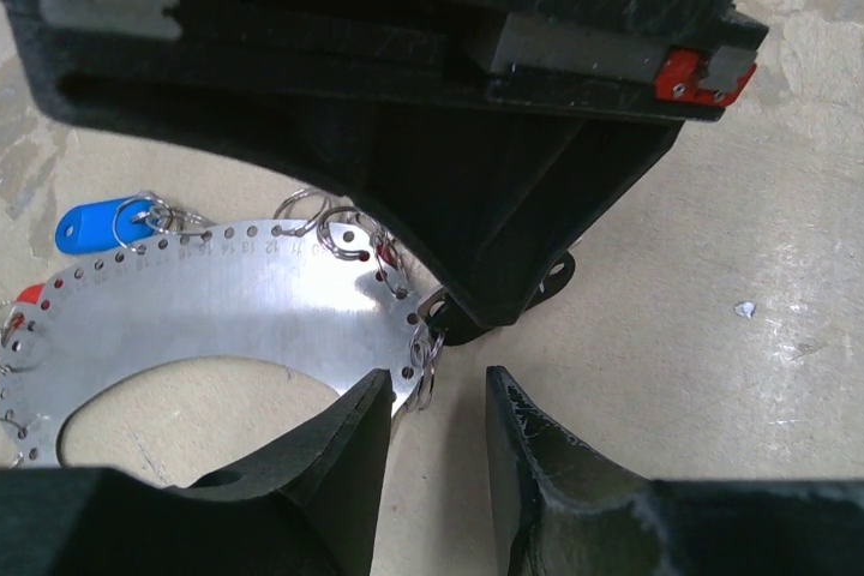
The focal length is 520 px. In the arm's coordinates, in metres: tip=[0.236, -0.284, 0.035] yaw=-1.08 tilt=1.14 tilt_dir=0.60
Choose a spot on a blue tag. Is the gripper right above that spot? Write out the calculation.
Blue tag: at (85, 237)
Going straight down, the gripper lands at: (456, 388)
Offset right in the picture ≈ -0.148 m
Offset up in the picture ≈ 0.060 m
Picture right, in the arm's axes = (cos(yaw), sin(yaw)) = (cos(-1.08), sin(-1.08)) = (0.471, -0.882)
Picture up, in the arm's axes = (-sin(yaw), cos(yaw)) = (0.882, 0.471)
Move = offset right · picture right + offset up · picture up = -0.148 · (0.471, -0.882) + 0.060 · (0.882, 0.471) = (-0.017, 0.159) m
New position = tip + move = (0.236, -0.284) + (-0.017, 0.159) = (0.219, -0.125) m
Distance to move = √((-0.017)² + 0.159²) = 0.160 m
Lined up (within 0.02 m)? 0.160 ≥ 0.02, so no
